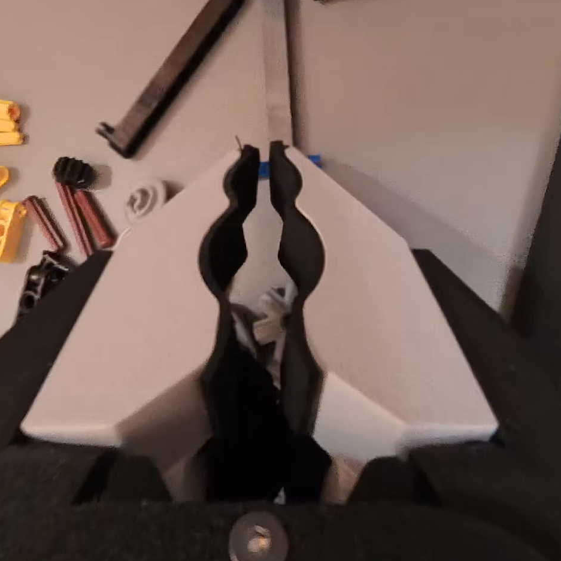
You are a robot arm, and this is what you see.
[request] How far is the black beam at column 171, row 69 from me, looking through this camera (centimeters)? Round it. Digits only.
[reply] 16
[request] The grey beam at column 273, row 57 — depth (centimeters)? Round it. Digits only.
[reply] 15
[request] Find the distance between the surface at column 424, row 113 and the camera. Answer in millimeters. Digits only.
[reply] 145
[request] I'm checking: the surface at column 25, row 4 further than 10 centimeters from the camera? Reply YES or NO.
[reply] YES
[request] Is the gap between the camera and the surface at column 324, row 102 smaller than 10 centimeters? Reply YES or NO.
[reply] NO
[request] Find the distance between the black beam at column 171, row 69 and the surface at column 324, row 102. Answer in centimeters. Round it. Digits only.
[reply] 5
